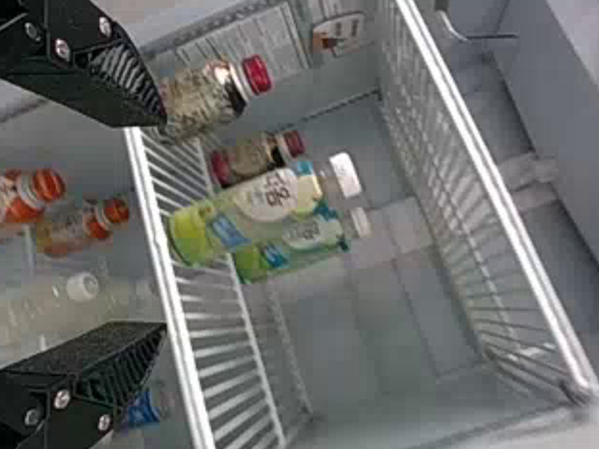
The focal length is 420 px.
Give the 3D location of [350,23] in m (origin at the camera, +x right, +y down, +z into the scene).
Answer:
(0.065, -0.254, 0.520)

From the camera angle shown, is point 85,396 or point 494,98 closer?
point 85,396

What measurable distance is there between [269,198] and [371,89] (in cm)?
41.0

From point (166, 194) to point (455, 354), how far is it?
472mm

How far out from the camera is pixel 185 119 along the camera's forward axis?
0.415 metres

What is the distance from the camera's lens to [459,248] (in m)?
0.574

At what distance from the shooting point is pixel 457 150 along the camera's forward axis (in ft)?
1.215

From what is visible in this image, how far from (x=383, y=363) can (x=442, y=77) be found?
0.443 metres

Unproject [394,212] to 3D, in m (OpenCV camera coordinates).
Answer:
(0.154, -0.020, 0.672)

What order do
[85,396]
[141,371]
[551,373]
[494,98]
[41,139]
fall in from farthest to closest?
[494,98] > [41,139] > [551,373] > [141,371] > [85,396]

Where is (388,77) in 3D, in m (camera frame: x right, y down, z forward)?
(0.127, -0.209, 0.586)

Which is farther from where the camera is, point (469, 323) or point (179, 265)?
point (469, 323)

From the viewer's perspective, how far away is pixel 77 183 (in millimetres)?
656

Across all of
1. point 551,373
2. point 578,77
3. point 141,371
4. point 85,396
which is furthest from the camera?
point 578,77

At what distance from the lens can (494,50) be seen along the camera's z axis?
667 millimetres

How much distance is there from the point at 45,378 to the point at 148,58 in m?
0.438

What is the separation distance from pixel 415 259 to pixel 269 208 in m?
0.363

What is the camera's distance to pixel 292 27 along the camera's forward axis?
1.652ft

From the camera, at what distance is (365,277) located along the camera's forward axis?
0.665m

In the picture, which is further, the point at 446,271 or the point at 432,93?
the point at 446,271

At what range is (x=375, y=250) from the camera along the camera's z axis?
2.191ft

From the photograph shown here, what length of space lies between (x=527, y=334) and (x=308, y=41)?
424mm

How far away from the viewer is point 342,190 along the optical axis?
37.3 centimetres
